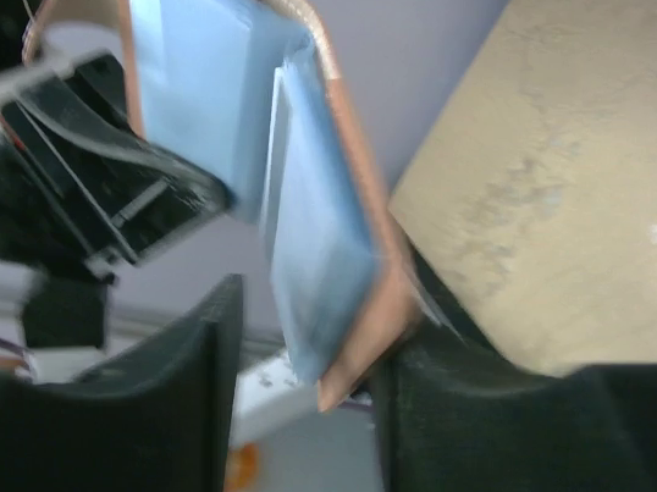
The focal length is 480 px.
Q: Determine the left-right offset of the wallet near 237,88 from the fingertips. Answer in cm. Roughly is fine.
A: left: 2 cm
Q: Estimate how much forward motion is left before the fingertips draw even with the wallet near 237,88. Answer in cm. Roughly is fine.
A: 5 cm
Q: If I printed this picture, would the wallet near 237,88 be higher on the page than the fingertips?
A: yes
